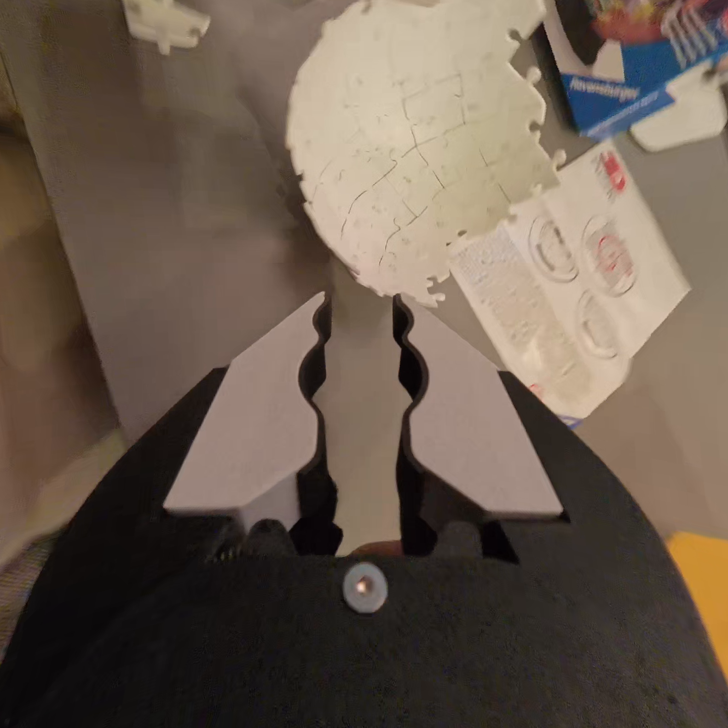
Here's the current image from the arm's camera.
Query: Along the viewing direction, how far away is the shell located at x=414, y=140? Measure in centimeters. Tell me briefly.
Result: It's roughly 17.4 cm from the lens.
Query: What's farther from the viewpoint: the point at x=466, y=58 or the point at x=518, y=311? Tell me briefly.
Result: The point at x=518, y=311.
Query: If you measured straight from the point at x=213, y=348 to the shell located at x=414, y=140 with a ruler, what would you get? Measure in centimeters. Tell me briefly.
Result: They're about 14.0 cm apart.
